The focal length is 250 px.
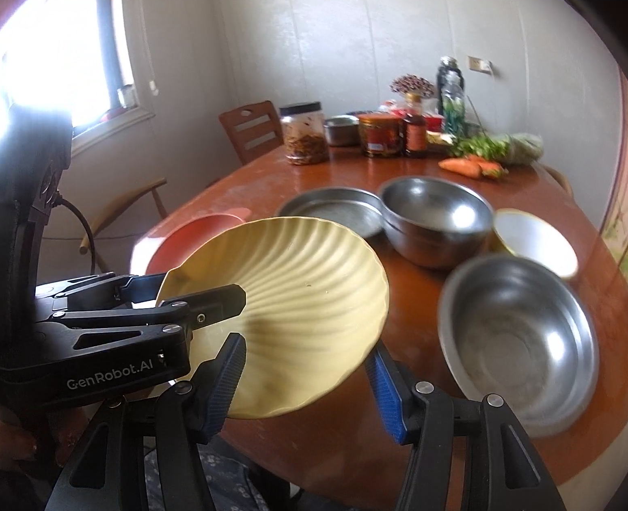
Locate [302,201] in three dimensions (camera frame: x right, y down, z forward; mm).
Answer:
(-16, -75, 347)

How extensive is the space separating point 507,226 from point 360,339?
23.7 centimetres

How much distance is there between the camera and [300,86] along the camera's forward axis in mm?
1177

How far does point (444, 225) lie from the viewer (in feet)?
0.79

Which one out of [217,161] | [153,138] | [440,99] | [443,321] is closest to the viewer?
[443,321]

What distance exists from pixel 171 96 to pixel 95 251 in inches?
32.63

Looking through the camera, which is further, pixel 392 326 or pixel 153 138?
pixel 153 138

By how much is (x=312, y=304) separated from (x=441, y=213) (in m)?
0.18

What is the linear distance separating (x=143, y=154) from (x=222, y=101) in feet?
2.09

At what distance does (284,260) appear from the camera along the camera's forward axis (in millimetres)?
184

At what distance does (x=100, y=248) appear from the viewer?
745mm

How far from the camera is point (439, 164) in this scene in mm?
451

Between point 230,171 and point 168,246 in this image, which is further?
point 230,171

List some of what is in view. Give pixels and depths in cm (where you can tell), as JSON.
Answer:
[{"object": "flat steel pan", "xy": [331, 210], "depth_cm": 34.3}, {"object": "single steel bowl", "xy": [518, 336]}, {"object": "white bowl", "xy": [534, 242]}, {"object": "red plate", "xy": [189, 238], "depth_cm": 31.4}, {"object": "yellow shell-shaped plate", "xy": [303, 279], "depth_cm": 17.0}]

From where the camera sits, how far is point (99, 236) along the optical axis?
739 millimetres

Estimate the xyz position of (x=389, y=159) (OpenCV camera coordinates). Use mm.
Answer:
(170, -218, 518)

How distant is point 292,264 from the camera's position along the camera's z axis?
0.18 m

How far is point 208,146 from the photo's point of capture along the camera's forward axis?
1239mm
